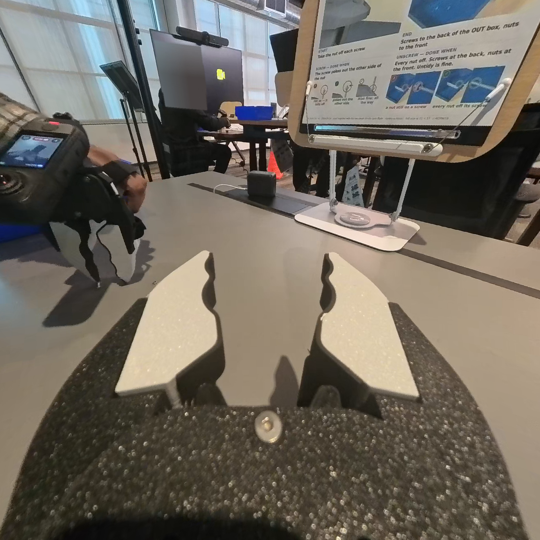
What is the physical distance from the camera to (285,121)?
1.781 m

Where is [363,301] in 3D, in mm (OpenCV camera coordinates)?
(37, 13, 90)

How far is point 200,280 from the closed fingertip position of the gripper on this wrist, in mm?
55

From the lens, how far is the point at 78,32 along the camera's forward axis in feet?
11.529

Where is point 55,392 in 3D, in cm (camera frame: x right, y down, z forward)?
(-18.4, 10.5, 19.4)

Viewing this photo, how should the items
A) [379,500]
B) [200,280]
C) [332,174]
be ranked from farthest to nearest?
[332,174] > [200,280] > [379,500]

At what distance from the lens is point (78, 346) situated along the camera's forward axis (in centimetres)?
23.2

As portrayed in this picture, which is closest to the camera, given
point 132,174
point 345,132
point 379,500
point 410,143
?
point 379,500

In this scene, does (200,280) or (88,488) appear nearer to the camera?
(88,488)

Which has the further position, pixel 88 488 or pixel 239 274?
pixel 239 274

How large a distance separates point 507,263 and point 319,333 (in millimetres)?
460

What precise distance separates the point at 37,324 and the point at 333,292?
0.333 meters

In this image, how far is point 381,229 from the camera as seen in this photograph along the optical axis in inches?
17.91

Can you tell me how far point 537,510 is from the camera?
0.451 ft

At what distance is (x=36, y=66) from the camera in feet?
11.017

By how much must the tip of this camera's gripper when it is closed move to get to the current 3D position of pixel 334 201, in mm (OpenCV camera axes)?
(151, -150, 384)

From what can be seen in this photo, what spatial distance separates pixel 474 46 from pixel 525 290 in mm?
315

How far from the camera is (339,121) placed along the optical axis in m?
0.391

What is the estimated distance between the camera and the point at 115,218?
258 mm

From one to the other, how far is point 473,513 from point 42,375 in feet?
0.987

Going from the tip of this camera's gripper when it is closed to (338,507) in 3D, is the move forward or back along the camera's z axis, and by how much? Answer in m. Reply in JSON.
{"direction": "back", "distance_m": 0.105}

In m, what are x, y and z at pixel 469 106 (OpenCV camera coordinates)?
(0.256, -0.210, 0.291)

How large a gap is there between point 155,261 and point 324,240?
29.4 centimetres

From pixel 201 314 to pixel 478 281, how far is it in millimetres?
403

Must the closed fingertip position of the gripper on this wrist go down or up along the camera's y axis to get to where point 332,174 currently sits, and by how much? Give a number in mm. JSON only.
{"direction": "up", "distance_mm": 194}

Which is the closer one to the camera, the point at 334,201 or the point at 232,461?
the point at 232,461

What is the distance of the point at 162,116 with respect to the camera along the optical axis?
2.173 metres
